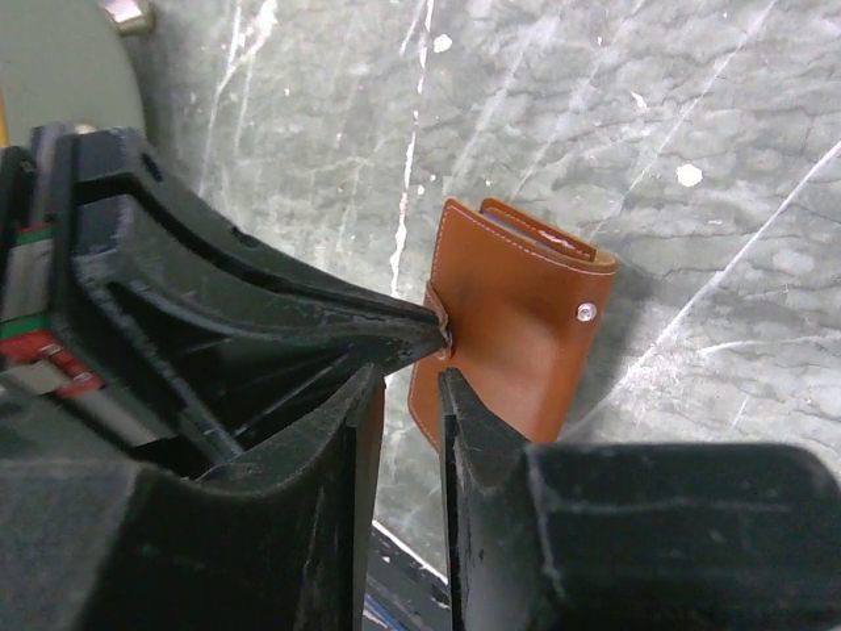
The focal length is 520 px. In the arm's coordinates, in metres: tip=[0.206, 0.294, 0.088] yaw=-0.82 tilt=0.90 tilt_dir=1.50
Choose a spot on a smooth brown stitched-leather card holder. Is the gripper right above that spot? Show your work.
Smooth brown stitched-leather card holder: at (518, 289)
Going straight down, the gripper lands at: (507, 333)
Gap right in the picture: about 0.004 m
Gap up in the picture: about 0.016 m
Picture right, in the arm's axes = (cos(yaw), sin(yaw)) = (cos(-0.82), sin(-0.82)) = (0.682, -0.731)
Picture up, in the arm's axes = (-sin(yaw), cos(yaw)) = (0.731, 0.682)
Move = gap right * picture right + gap up * picture up = 0.004 * (0.682, -0.731) + 0.016 * (0.731, 0.682) = (0.014, 0.008) m
Goal = tip + move = (0.206, 0.294) + (0.014, 0.008) = (0.220, 0.302) m
Distance to move = sqrt(0.014^2 + 0.008^2) = 0.016 m
Lined up (within 0.02 m)? 0.016 < 0.02, so yes
